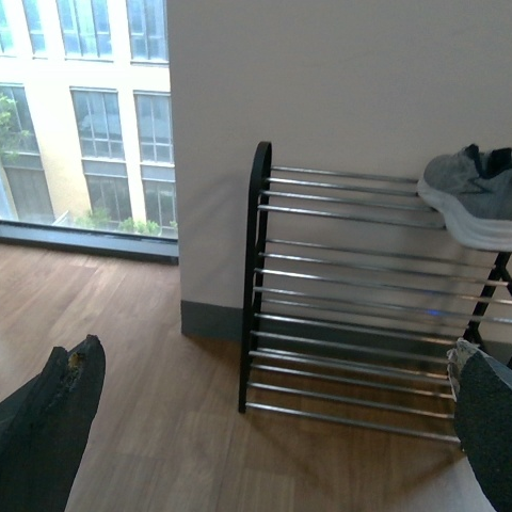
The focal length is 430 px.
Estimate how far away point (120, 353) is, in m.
1.040
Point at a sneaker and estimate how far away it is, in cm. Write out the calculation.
Location: (476, 189)
Opposite edges: (462, 243), (480, 152)
Size in the image = sqrt((480 - 462)^2 + (243 - 152)^2) = 93 px
True size ≈ 12.2 cm
Distance = focal length * true size / size in the image = 430 * 12.2 / 93 = 56.4 cm
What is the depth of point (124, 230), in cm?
150.1
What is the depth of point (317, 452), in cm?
82.0
